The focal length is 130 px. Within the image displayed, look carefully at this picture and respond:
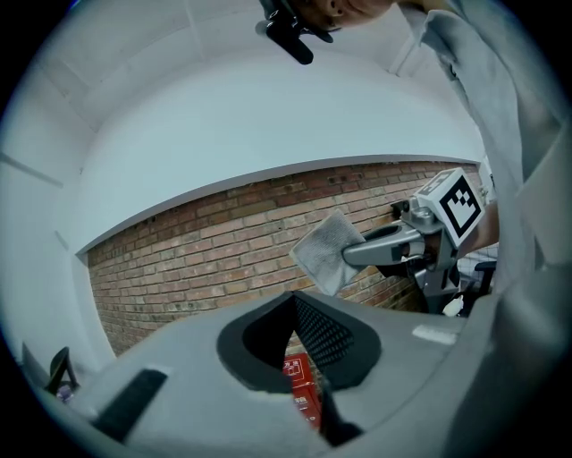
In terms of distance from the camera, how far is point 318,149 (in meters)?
0.565

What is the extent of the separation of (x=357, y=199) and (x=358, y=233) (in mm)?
619

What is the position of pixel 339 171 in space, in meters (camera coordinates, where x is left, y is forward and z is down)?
(-0.289, 0.721, -0.321)

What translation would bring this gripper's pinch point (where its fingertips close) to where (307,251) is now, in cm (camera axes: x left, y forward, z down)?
(-2.0, 8.7, -1.6)

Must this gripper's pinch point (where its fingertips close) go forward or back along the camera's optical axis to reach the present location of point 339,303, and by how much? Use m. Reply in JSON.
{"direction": "back", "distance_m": 0.030}

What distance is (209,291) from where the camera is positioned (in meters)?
0.586

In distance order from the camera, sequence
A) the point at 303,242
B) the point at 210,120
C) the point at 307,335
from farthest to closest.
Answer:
the point at 210,120 → the point at 303,242 → the point at 307,335

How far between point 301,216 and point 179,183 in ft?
2.008

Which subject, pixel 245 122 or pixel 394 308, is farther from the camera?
pixel 394 308

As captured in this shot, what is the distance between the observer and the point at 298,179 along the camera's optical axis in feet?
2.287

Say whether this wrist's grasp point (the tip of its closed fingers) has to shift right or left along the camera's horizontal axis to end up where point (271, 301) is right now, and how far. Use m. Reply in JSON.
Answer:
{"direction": "left", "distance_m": 0.020}

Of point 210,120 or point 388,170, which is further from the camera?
point 388,170

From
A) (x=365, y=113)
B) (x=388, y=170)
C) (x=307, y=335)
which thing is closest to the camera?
(x=307, y=335)

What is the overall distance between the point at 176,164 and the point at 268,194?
50.0 centimetres

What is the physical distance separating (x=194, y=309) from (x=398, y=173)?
4.988ft

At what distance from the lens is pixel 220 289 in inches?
23.29

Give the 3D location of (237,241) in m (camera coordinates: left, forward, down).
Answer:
(0.253, 0.634, 0.074)

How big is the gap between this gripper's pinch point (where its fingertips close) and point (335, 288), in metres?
0.112

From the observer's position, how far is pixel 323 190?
0.698 m

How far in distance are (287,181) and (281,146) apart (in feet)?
0.609

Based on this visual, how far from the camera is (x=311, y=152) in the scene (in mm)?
561

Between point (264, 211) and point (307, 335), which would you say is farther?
point (264, 211)

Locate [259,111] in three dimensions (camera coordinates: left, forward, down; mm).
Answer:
(153, 568, -601)

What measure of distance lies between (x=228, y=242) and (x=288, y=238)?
0.297 m

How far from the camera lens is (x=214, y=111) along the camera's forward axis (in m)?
0.567

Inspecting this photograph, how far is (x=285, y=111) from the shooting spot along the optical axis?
22.58 inches

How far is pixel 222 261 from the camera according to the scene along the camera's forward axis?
615mm
